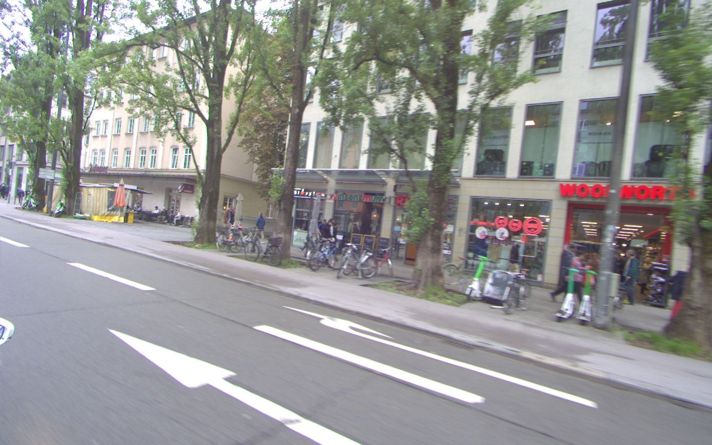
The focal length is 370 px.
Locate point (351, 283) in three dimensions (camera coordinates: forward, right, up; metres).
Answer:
(10.37, -0.17, -1.39)

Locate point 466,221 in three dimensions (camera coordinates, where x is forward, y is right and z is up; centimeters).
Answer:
(1646, 489, 49)

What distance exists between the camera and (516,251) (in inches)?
542

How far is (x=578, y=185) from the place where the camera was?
14092 millimetres

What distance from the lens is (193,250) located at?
13719mm

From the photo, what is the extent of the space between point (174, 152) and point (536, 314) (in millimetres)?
30190

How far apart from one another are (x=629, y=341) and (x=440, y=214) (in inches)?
196

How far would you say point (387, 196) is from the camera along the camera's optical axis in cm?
1873

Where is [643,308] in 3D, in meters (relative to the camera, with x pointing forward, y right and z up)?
(11.92, 9.32, -2.39)

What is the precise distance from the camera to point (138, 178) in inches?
1178

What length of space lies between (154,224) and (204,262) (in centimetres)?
1744

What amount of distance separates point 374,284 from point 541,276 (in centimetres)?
804

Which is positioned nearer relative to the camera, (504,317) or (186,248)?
(504,317)

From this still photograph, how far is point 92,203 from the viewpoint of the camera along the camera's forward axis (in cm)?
2358

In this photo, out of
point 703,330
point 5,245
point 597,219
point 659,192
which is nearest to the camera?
point 703,330

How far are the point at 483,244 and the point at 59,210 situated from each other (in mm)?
25651

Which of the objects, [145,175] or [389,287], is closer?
[389,287]

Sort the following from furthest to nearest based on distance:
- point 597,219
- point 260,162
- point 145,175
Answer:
1. point 145,175
2. point 260,162
3. point 597,219

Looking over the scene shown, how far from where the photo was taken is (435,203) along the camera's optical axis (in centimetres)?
1025

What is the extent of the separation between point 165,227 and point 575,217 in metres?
24.3

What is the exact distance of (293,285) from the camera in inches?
357

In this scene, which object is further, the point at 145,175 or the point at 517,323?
the point at 145,175

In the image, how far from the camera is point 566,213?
14.3 metres
